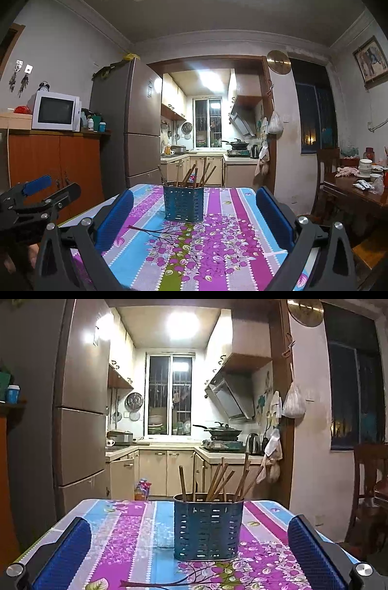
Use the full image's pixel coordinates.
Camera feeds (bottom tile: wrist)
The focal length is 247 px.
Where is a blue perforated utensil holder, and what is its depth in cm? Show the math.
Pixel: (208, 527)
Opposite edges: (174, 527), (240, 527)
Size in the image = 240 - 174 = 66 px
Real size ≈ 14.3 cm
Distance from the camera = focal length * real size / size in the image = 247 * 14.3 / 66 = 53.5 cm
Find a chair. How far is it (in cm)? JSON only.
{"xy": [369, 477], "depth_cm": 171.1}
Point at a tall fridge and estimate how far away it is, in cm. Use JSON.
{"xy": [60, 413], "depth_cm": 96.2}
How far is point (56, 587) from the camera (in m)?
0.073
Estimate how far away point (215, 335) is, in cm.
270.3
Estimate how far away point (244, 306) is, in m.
1.799
